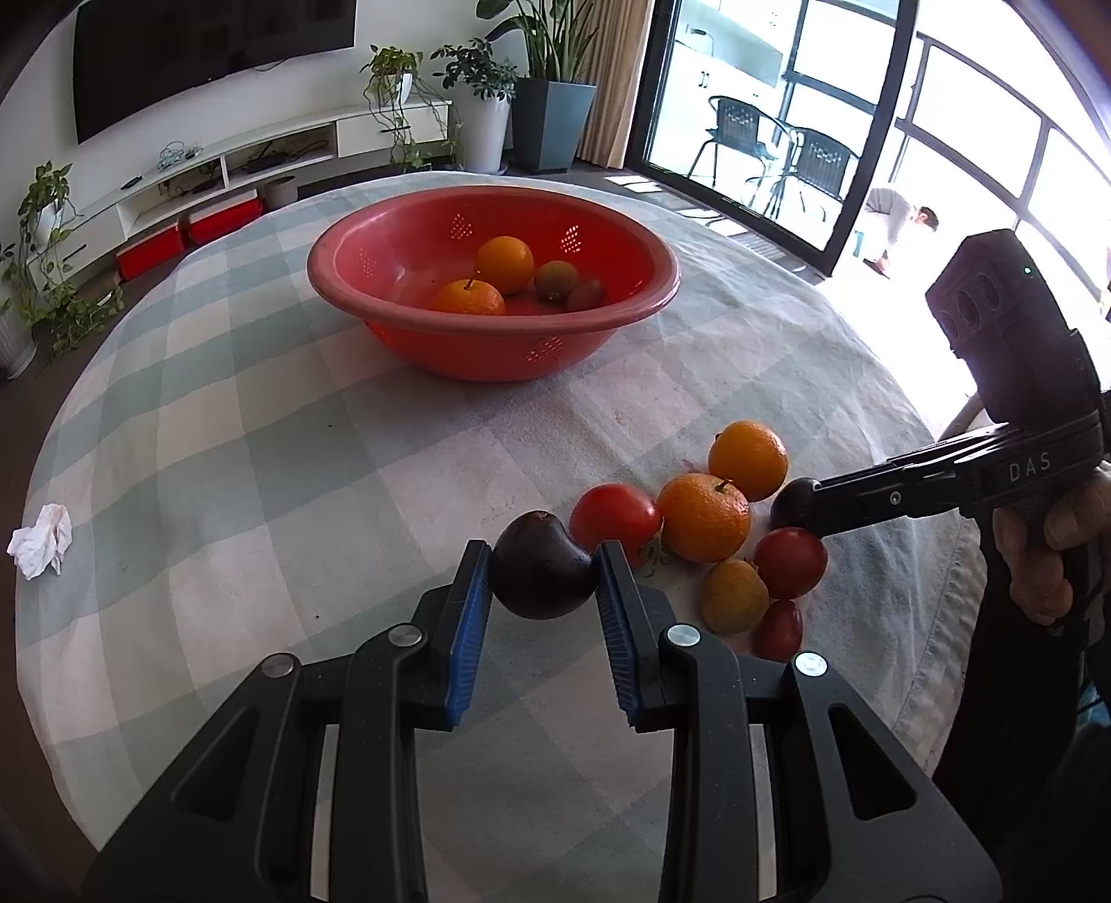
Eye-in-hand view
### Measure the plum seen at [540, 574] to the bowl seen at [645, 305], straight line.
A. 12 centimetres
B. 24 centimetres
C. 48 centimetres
A

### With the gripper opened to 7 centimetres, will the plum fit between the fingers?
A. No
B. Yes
B

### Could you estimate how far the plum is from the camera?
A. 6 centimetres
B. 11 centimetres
B

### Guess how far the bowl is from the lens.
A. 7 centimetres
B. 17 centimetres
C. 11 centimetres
B

